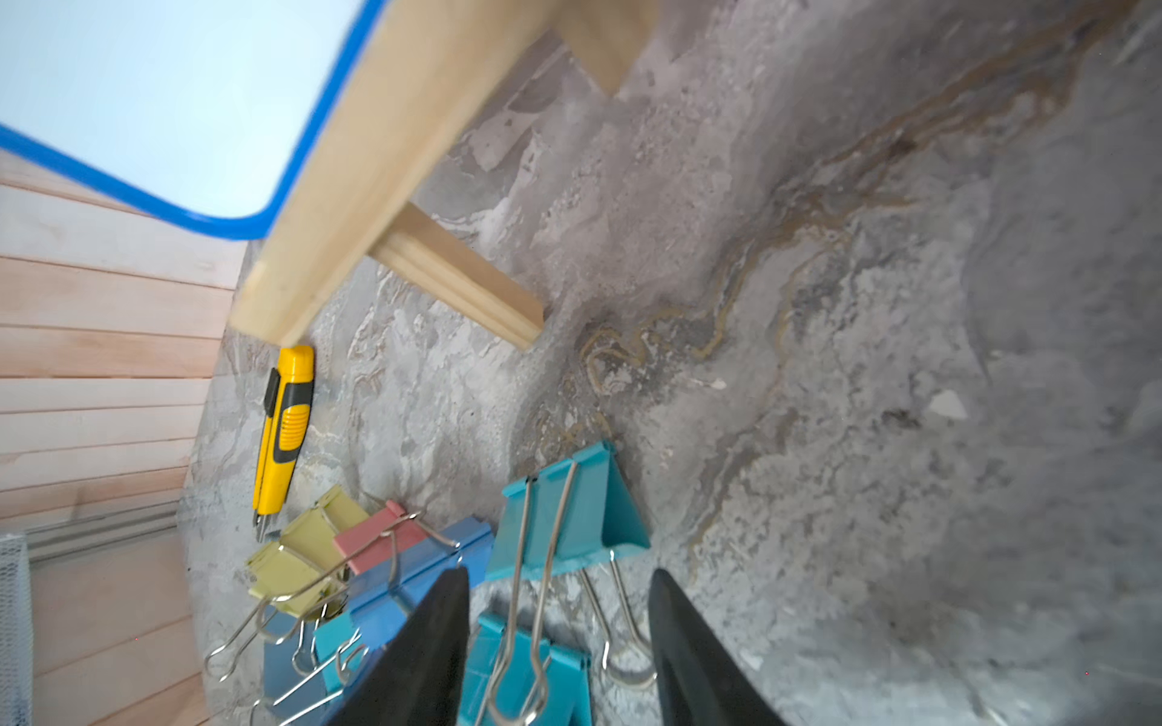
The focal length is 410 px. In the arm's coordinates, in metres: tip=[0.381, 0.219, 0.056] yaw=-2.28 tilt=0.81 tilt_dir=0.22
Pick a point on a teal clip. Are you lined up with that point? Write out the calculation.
Teal clip: at (574, 509)
Where the gripper would land if lowered straight down: (636, 536)
Offset right in the image ~ -0.020 m
Offset up in the image ~ 0.004 m
Image right, in the arm's axes = (cos(yaw), sin(yaw)) = (cos(-2.28), sin(-2.28)) = (-0.651, -0.759)
Image up, in the arm's axes = (-sin(yaw), cos(yaw)) = (0.759, -0.651)
Move = offset right * image right + offset up * image up = -0.020 * (-0.651, -0.759) + 0.004 * (0.759, -0.651) = (0.016, 0.013) m
Target = tip + move = (0.381, 0.219) + (0.016, 0.013) = (0.397, 0.232) m
Distance to move = sqrt(0.016**2 + 0.013**2) = 0.021 m
Lined up (within 0.02 m)? 0.021 >= 0.02, so no
